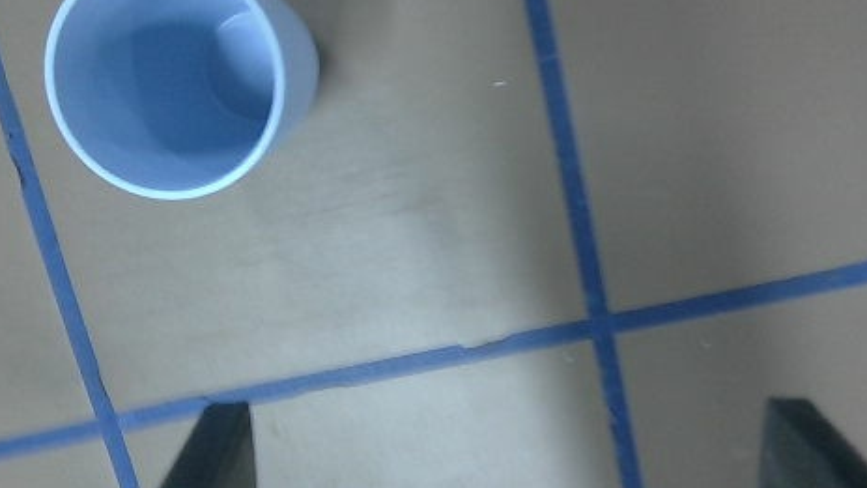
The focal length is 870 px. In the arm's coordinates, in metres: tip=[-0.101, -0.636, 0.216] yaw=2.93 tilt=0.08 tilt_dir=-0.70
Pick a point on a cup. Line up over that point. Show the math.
Cup: pixel (180, 70)
Where the gripper would land: (517, 205)
Error right in the picture ≈ -0.140 m
Error up in the picture ≈ 0.062 m
Picture right, in the arm's axes = (cos(yaw), sin(yaw)) = (cos(2.93), sin(2.93)) = (-0.978, 0.210)
Picture up, in the arm's axes = (-sin(yaw), cos(yaw)) = (-0.210, -0.978)
Move = error right * picture right + error up * picture up = -0.140 * (-0.978, 0.210) + 0.062 * (-0.210, -0.978) = (0.124, -0.090) m
Goal = tip + move = (-0.101, -0.636) + (0.124, -0.090) = (0.023, -0.726) m
Length of the move = sqrt(0.124^2 + (-0.090)^2) = 0.153 m
Lined up before the move (within 0.02 m)? 0.153 >= 0.02, so no
